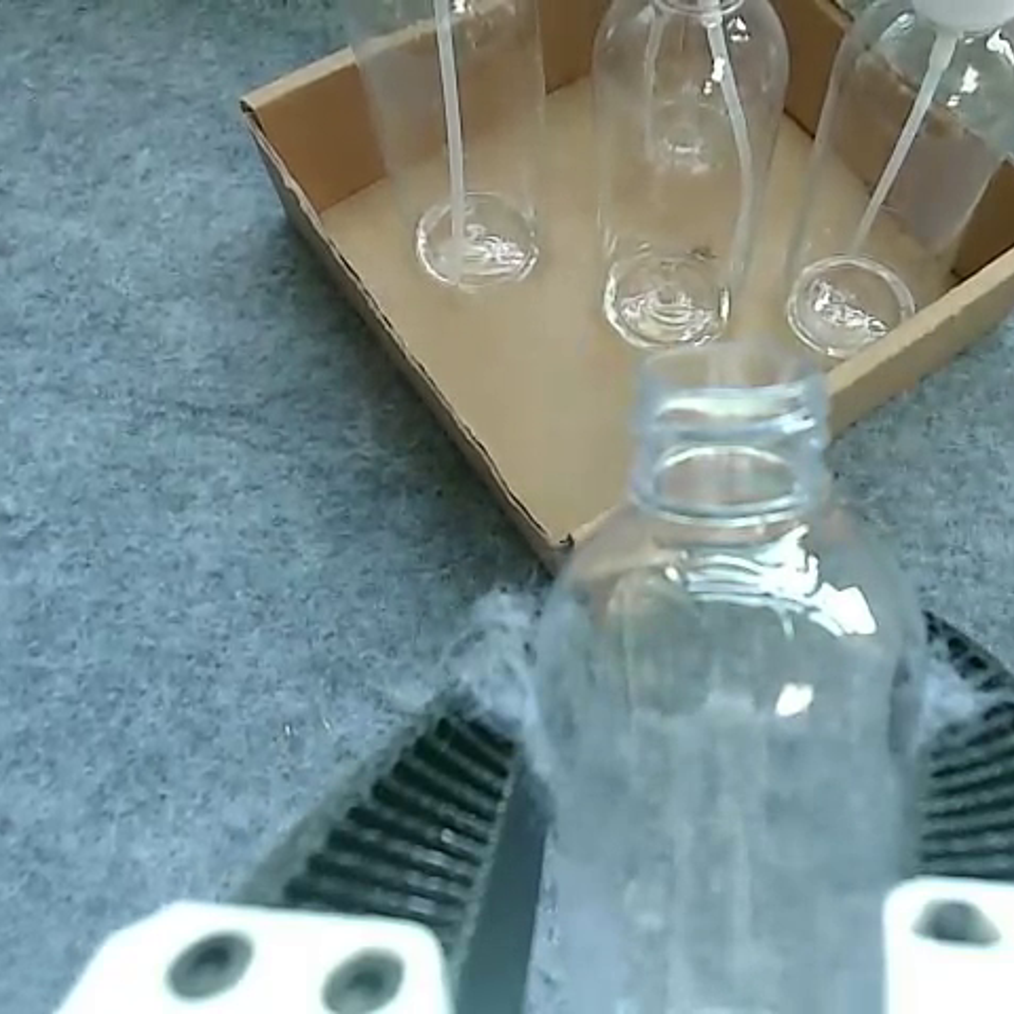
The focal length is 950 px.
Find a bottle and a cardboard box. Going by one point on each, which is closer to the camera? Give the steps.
Bottle: pixel (928, 100), depth ≈ 18.7 cm
Cardboard box: pixel (520, 368), depth ≈ 26.2 cm
Compare the depths: 18.7 < 26.2
Closer: bottle
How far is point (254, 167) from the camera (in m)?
0.290
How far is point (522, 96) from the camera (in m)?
0.225
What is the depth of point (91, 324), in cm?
26.4
